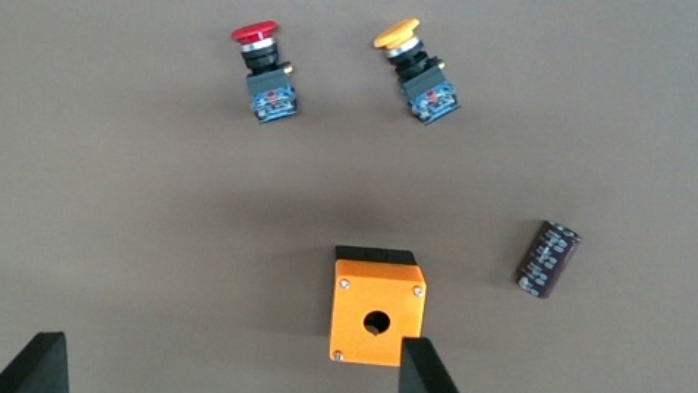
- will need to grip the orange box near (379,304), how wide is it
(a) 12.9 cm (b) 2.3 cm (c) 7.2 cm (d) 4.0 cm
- c
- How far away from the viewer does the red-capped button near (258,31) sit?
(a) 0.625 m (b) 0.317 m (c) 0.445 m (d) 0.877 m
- c
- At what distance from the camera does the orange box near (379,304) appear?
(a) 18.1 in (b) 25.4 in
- a
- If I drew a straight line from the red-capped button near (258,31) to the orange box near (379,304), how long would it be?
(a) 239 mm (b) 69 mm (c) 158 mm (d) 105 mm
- a
